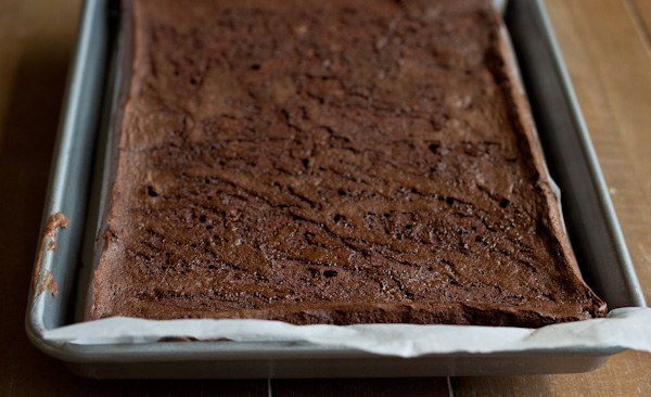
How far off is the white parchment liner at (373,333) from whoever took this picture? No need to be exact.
The white parchment liner at (373,333) sits about 41 centimeters away.

